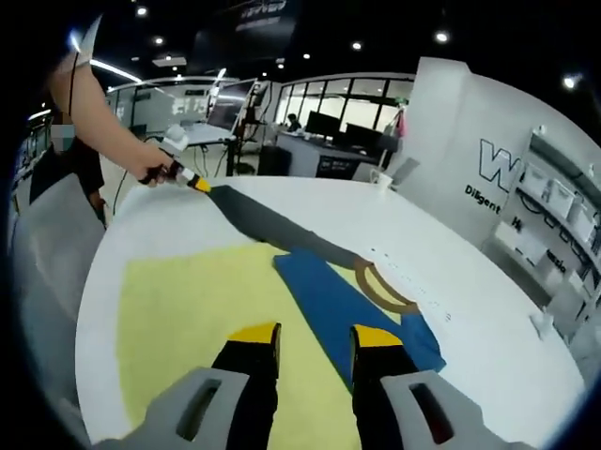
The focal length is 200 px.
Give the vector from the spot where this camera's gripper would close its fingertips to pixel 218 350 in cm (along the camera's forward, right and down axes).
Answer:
(5.1, -11.7, 7.6)

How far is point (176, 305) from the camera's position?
207 mm

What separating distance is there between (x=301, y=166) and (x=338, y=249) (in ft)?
7.133

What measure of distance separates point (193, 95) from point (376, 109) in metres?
5.396

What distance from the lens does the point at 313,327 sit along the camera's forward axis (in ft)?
0.777

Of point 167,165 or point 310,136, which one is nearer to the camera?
point 167,165

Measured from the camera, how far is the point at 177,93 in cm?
389.4

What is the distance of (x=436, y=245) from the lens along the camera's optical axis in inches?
22.02

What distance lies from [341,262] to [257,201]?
11.20 inches

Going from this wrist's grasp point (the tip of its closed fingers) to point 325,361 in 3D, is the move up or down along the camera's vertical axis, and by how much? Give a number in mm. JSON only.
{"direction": "down", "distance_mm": 94}

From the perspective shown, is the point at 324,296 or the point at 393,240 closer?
the point at 324,296

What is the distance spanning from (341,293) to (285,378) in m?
0.158

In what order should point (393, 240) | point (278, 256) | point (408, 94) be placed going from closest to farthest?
point (278, 256), point (393, 240), point (408, 94)

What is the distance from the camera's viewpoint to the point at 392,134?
7.227 feet

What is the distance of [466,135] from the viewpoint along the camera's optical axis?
163.0 cm

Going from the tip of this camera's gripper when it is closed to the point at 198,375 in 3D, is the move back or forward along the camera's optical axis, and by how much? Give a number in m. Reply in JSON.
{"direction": "back", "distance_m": 0.076}

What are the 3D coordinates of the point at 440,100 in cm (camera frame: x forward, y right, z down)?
(166.2, 160.8, -167.1)

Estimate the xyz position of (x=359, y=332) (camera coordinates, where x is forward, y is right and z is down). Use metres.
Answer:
(0.095, 0.025, 0.052)

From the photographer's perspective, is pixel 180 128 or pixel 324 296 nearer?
pixel 324 296

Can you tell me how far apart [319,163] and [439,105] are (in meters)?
1.768

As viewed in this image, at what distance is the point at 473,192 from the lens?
175.2 cm

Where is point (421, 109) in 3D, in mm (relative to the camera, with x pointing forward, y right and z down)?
(1918, 1419, -1631)

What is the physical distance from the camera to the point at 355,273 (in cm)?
35.1

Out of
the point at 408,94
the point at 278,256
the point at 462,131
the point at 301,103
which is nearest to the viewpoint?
the point at 278,256

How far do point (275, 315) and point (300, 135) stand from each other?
2708 mm

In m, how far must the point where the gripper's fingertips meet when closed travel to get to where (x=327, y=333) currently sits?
0.128

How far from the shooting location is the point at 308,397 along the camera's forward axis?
15.6 cm
